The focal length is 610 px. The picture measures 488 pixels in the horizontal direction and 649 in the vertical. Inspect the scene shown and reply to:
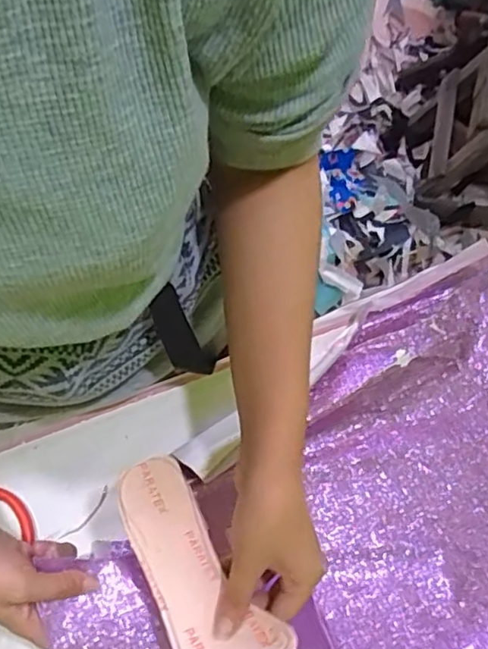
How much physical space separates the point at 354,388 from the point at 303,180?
196 mm

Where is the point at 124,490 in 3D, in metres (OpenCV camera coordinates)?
(-0.078, 0.110, 0.384)

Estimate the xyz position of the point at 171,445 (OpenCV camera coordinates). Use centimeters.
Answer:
(-6.1, 10.5, 50.6)

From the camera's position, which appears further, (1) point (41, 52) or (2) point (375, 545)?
(2) point (375, 545)

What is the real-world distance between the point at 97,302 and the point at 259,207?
0.120 m

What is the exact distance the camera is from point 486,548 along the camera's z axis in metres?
0.502

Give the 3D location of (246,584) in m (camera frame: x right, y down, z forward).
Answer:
(0.002, 0.164, 0.357)

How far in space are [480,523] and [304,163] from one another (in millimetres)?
339

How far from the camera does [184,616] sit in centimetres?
37.0

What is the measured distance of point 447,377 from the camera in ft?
1.798

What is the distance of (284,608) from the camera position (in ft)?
1.210

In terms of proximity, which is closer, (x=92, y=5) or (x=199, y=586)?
(x=92, y=5)

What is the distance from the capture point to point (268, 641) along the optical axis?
1.171ft

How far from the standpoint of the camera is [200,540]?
0.393m

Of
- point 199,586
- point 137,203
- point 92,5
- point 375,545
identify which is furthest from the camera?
point 375,545

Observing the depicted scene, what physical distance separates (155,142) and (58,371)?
20.8 cm

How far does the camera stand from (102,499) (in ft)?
1.629

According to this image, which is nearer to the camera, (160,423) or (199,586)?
(199,586)

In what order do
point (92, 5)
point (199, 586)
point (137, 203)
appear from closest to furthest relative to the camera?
point (92, 5) < point (137, 203) < point (199, 586)

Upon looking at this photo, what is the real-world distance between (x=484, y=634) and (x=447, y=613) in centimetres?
3.4

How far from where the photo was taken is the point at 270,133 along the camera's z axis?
340 mm

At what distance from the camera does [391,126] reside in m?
1.501

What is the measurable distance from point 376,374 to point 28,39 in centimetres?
38.9
